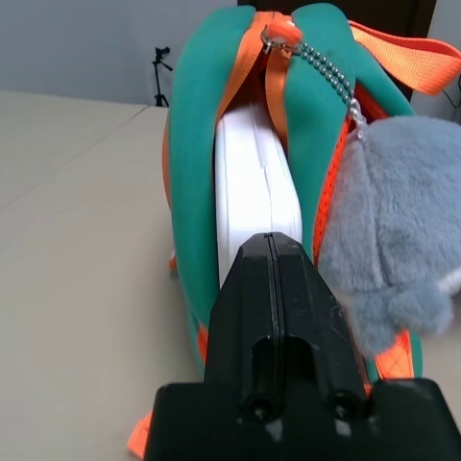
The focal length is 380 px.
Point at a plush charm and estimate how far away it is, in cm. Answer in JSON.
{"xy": [417, 206], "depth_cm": 14.6}
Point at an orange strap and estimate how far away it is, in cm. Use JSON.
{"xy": [424, 62], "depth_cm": 20.1}
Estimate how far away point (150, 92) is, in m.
2.571
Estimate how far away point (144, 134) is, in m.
0.678
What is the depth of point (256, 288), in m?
0.090
